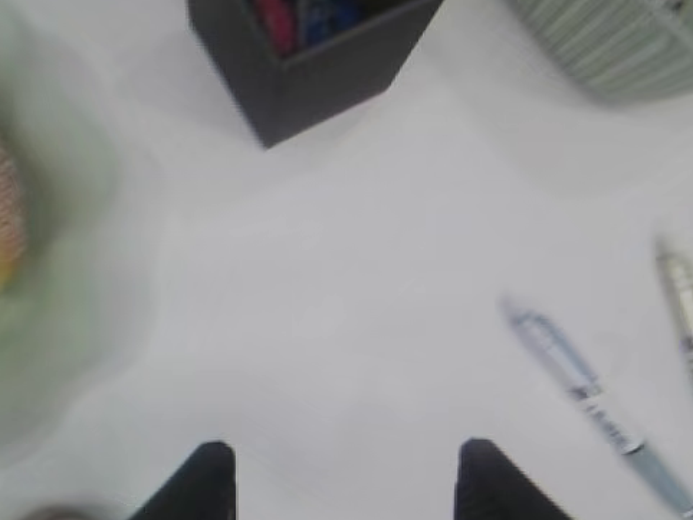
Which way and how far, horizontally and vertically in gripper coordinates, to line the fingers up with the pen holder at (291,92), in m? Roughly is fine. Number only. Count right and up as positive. -0.02, 0.05
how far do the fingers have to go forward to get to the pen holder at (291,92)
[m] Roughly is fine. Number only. 0.17
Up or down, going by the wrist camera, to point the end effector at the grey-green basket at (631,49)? up
